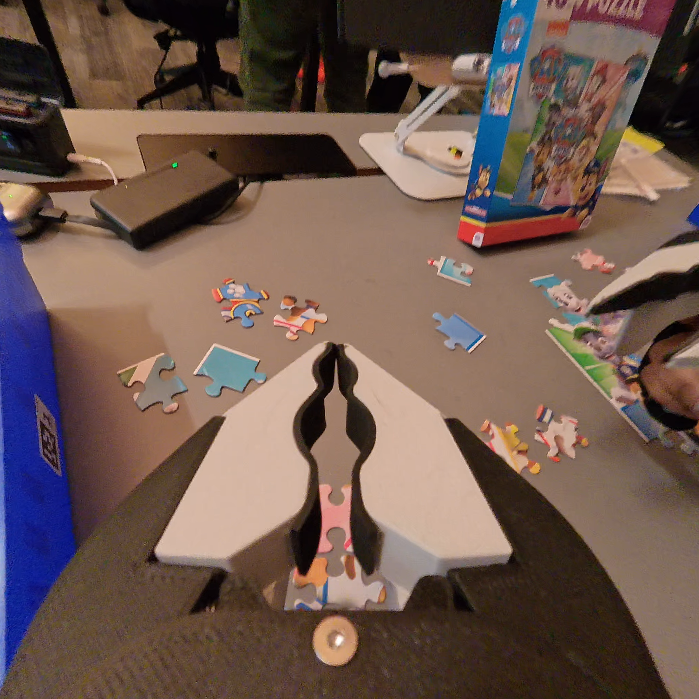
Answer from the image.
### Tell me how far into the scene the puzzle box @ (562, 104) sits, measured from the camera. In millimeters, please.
392 millimeters

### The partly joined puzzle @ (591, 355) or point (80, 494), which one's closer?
point (80, 494)

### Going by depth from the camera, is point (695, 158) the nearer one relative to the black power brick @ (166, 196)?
no

